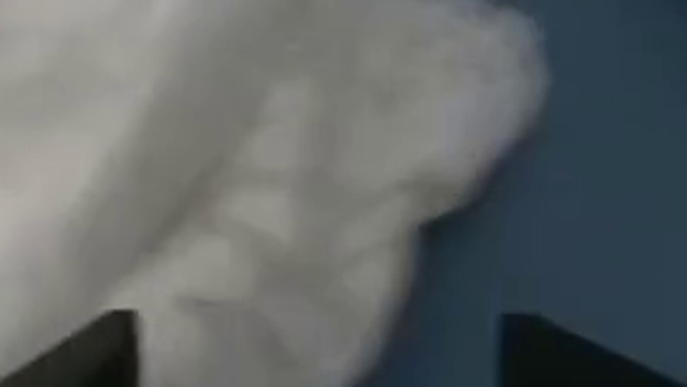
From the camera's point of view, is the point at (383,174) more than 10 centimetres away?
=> Yes.
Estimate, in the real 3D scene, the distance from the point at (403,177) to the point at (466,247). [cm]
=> 2.0 centimetres.
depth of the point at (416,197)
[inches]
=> 6.8 inches.
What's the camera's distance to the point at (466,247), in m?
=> 0.175 metres.
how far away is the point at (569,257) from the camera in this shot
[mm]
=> 171 millimetres.
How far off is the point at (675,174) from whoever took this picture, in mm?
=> 174 millimetres.
